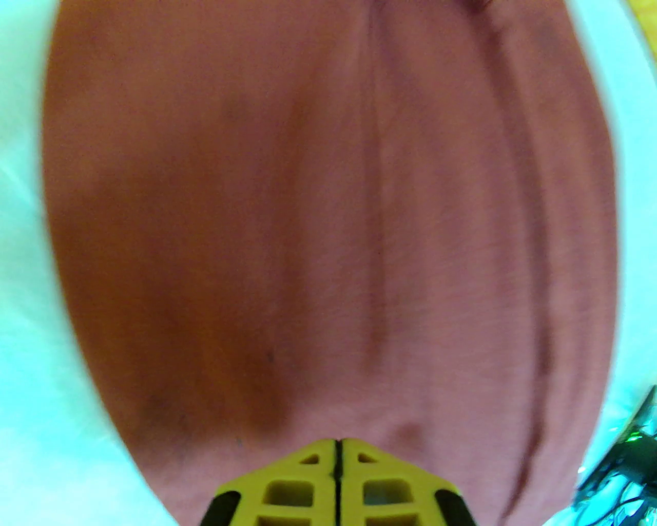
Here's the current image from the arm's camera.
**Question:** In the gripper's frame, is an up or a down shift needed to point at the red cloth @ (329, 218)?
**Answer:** up

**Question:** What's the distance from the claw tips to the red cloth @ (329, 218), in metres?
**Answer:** about 0.065 metres

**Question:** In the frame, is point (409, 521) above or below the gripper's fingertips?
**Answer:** below

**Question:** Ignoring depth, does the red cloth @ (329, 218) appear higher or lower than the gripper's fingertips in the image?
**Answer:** higher

